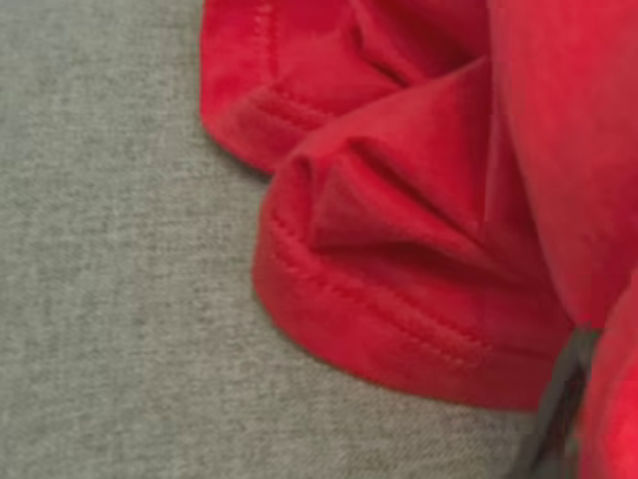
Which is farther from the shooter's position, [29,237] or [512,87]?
[29,237]

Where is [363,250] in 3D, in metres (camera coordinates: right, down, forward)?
(0.008, 0.002, 0.150)

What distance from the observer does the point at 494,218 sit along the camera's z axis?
0.439 feet

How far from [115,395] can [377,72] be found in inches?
3.19

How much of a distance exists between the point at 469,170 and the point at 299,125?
0.046 m

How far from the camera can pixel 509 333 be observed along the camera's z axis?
0.141 metres

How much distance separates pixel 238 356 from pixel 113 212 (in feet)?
0.140

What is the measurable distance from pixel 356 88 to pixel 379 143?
1.50 inches

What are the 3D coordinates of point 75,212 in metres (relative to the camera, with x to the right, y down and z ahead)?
(-0.045, -0.005, 0.181)

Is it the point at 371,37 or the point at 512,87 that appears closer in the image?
the point at 512,87

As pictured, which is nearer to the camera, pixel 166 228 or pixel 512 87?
pixel 512 87

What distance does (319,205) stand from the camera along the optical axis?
0.148 m

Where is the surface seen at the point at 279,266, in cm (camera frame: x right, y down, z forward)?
(-0.6, 0.5, 15.4)

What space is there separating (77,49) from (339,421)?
0.118 m

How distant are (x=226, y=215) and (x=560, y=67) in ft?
0.273

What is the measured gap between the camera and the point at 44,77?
0.694 ft

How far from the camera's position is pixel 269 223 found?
0.155 metres

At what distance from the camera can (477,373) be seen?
145 mm

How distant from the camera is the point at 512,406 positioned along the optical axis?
0.147 metres

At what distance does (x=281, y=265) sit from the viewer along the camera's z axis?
0.506ft

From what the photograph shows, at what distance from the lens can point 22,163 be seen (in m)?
0.192
